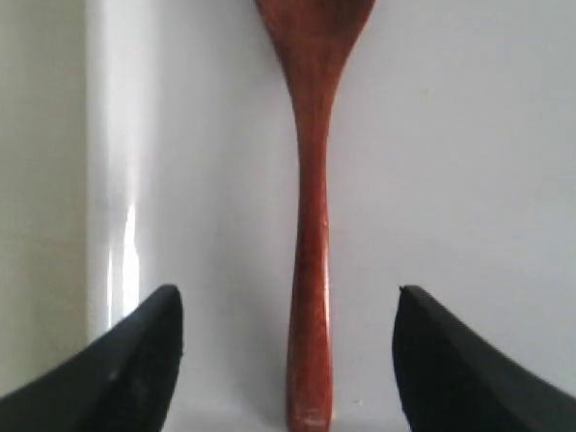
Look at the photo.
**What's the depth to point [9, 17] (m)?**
0.14 meters

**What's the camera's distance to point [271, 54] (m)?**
0.14 meters

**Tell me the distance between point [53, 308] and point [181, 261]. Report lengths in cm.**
5 centimeters

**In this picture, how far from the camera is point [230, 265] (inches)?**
6 inches

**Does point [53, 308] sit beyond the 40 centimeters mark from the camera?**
nope

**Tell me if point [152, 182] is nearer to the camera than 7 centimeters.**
nope

